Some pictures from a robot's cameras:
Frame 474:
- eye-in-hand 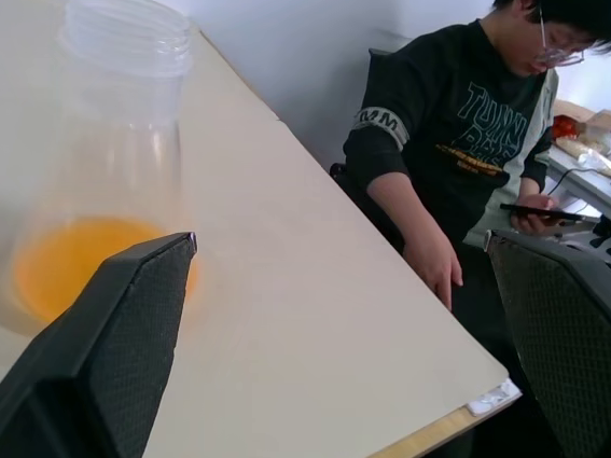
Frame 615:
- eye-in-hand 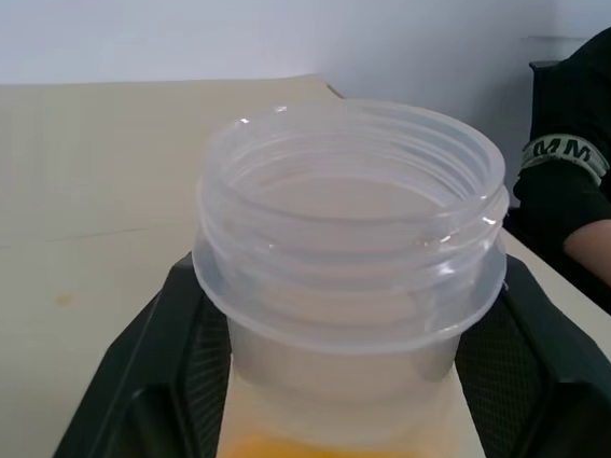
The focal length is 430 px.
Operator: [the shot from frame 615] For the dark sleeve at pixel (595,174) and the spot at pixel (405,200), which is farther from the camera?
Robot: The dark sleeve at pixel (595,174) is more distant.
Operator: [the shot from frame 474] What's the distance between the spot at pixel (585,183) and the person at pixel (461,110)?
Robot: Straight line: 42.6 centimeters.
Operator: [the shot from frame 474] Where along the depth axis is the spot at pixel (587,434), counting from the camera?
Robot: The depth is 6.6 centimeters.
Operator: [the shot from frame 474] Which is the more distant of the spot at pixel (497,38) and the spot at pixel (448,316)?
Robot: The spot at pixel (497,38), it's more distant.
